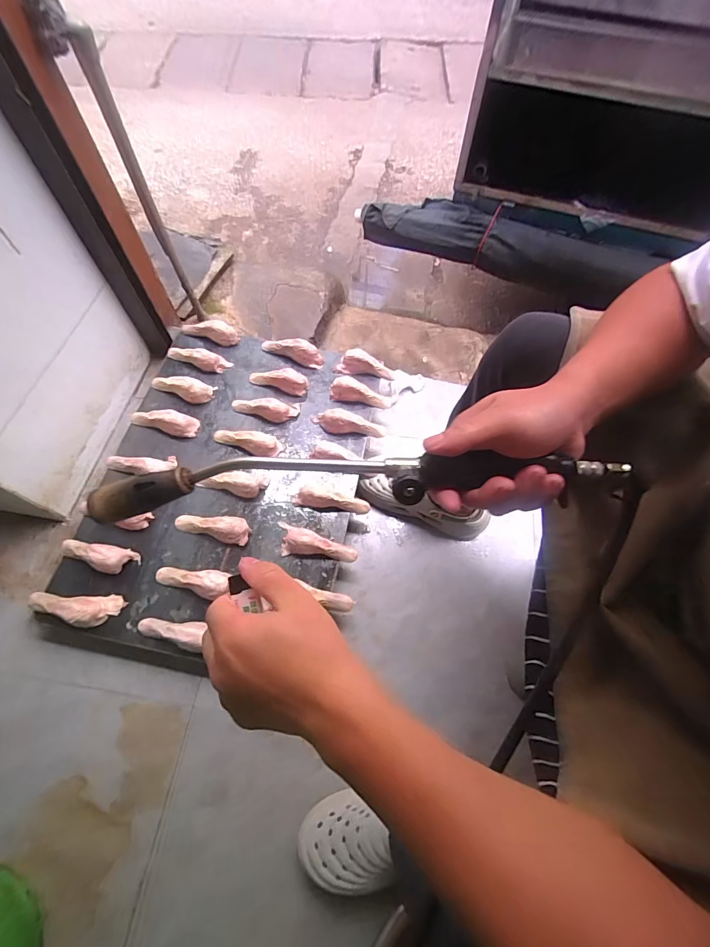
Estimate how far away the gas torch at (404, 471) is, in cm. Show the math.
Edges: (86, 497), (626, 464)
True span ≈ 38.5 cm
Span in the image = sqrt((626 - 86)^2 + (497 - 464)^2) = 541 px
Focal length ≈ 400 px
Distance = focal length * true span / span in the image = 400 * 38.5 / 541 = 28.5 cm
